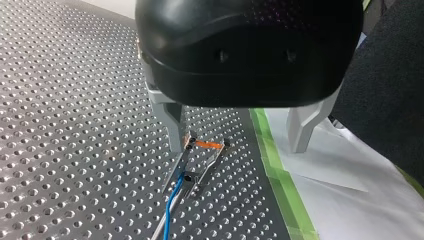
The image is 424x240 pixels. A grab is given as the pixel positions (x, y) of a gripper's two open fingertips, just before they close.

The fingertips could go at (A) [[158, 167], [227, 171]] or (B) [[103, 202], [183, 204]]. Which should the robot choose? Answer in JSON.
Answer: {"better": "A", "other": "misses"}

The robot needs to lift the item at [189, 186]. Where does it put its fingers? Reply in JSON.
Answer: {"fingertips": [[141, 158], [238, 171]]}

